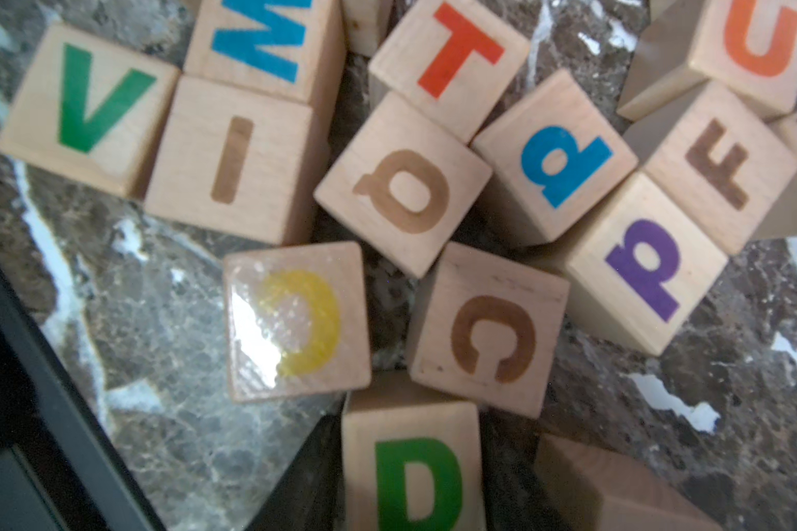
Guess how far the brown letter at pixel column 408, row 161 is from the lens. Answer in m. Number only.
0.079

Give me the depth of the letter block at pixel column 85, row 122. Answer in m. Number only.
0.075

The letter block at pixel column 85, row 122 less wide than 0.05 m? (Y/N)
Y

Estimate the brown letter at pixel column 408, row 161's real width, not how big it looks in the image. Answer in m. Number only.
0.018

